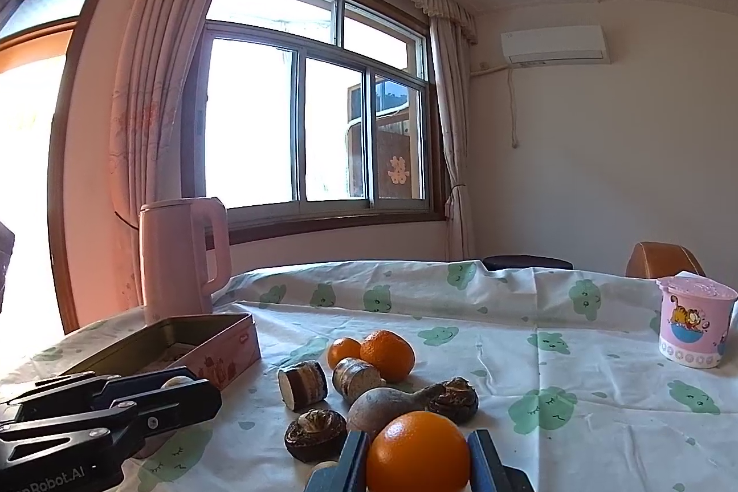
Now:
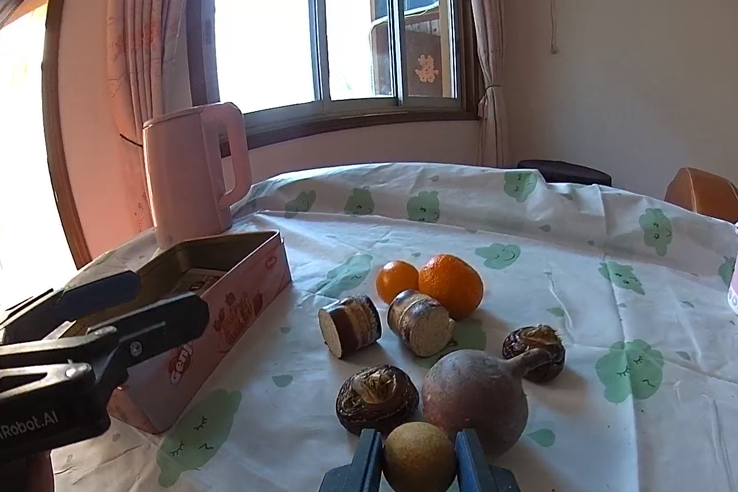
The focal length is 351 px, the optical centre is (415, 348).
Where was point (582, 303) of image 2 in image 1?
[505, 365]
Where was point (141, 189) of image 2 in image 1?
[130, 270]
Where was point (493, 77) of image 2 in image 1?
[458, 176]
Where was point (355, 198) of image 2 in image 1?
[320, 292]
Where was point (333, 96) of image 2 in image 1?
[309, 197]
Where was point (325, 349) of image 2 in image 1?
[283, 405]
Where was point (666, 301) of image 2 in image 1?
[590, 356]
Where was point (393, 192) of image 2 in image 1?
[352, 287]
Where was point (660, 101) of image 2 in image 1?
[614, 182]
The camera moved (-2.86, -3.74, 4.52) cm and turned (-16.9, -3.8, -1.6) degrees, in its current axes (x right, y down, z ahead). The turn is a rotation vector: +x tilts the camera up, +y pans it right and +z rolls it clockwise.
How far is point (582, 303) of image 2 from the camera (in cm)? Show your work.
Match in image 1: (505, 365)
Lens distortion: too large to triangulate
Depth by eye ≈ 25.4 cm
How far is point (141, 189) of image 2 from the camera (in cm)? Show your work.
Match in image 1: (130, 270)
Lens distortion: too large to triangulate
Depth by eye ≈ 73.5 cm
